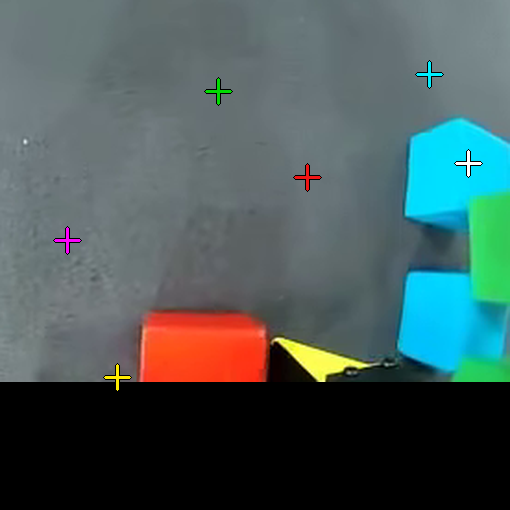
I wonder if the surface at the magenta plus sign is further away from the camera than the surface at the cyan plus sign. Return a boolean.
false
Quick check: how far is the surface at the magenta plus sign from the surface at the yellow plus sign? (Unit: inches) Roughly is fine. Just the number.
2
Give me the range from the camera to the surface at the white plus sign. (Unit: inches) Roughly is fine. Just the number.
4
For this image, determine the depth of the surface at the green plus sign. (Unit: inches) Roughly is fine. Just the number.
5
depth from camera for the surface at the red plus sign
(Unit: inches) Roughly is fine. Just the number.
5
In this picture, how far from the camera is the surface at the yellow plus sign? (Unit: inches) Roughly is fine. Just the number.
4
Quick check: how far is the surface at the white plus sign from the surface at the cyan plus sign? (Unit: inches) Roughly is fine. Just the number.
2
